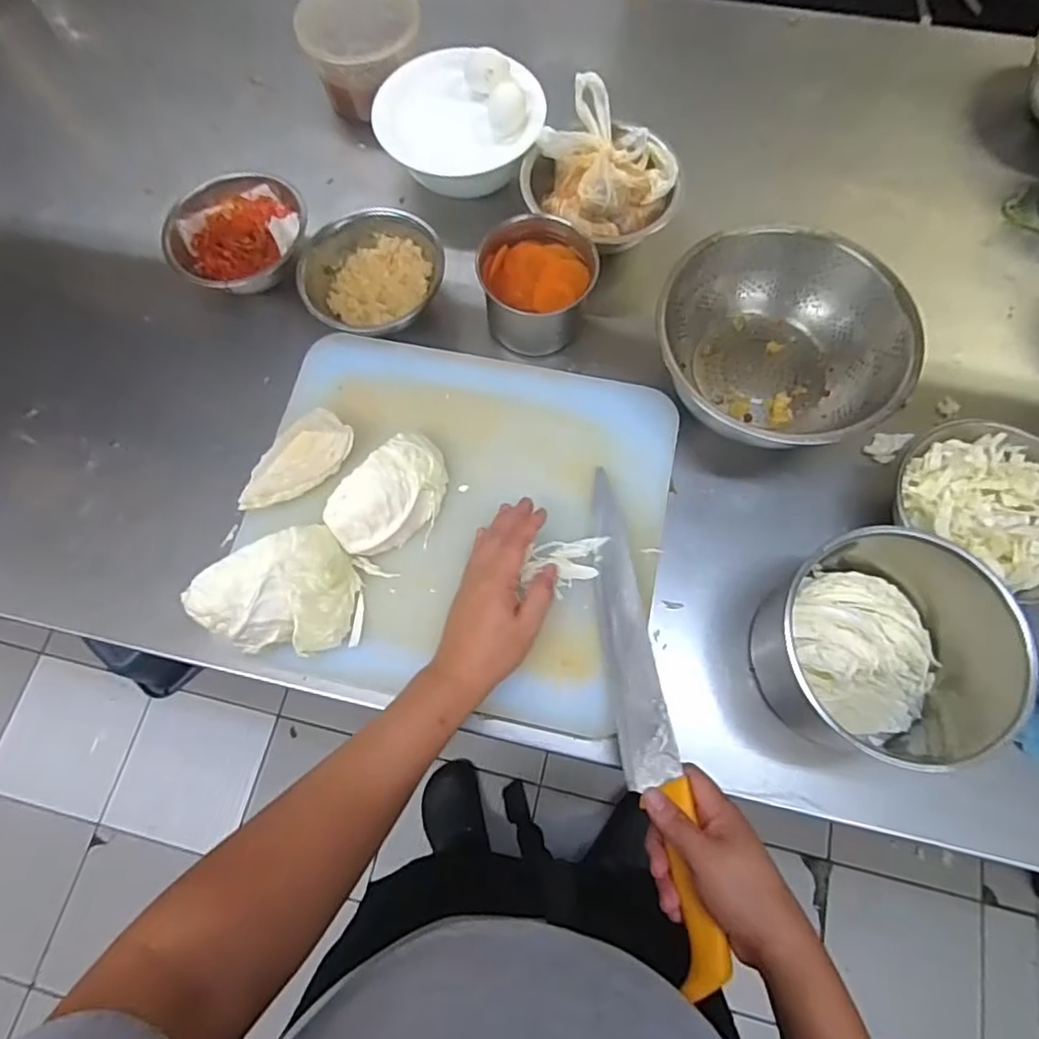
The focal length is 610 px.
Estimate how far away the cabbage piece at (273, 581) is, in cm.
51.5
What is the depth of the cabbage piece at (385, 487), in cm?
55.1
